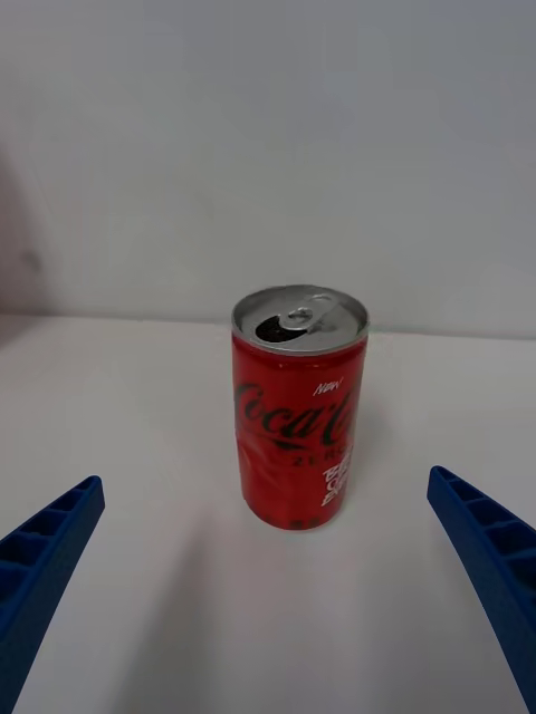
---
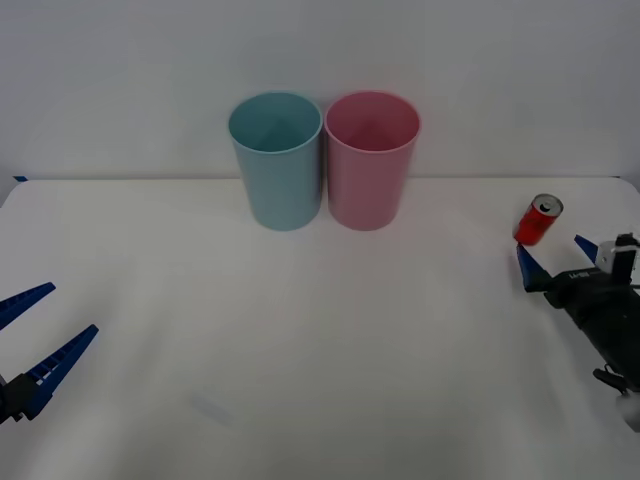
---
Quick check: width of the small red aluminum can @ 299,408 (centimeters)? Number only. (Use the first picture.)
4.9
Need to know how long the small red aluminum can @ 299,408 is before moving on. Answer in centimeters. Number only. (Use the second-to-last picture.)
11.1
